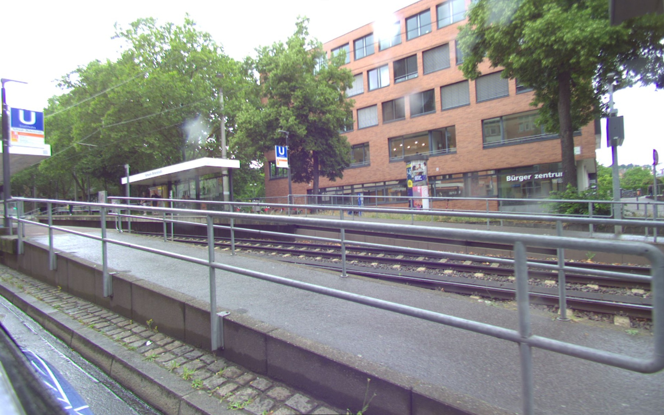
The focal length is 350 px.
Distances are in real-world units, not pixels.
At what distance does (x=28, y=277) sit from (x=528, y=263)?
11106mm

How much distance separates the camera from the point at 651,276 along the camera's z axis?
22.9 feet

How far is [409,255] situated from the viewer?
10.3 metres

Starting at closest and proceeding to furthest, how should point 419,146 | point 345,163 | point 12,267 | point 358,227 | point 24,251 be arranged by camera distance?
point 24,251
point 12,267
point 358,227
point 345,163
point 419,146

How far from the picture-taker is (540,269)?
814 cm

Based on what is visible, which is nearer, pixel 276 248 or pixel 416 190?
pixel 276 248

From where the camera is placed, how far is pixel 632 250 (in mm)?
8018

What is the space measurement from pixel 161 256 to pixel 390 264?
554 centimetres

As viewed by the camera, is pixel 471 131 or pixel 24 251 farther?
pixel 471 131

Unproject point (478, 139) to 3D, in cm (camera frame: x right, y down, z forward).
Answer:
(1154, -495, 2621)

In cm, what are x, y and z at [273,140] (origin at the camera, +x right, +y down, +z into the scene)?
(-372, -439, 2379)

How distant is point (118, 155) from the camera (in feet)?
116

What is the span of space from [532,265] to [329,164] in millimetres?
16310

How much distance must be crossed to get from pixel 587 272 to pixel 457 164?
2066 centimetres

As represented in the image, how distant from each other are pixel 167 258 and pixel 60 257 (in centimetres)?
176

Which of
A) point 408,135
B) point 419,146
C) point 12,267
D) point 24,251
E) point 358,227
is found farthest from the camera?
point 419,146

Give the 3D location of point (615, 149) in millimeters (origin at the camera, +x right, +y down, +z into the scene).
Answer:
(8006, -1542, 9580)

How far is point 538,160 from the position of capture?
2380 centimetres

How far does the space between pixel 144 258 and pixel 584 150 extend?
85.2 ft

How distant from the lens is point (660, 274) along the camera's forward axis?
6.99 meters

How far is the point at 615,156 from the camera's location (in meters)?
9.59

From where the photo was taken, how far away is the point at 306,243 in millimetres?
14193
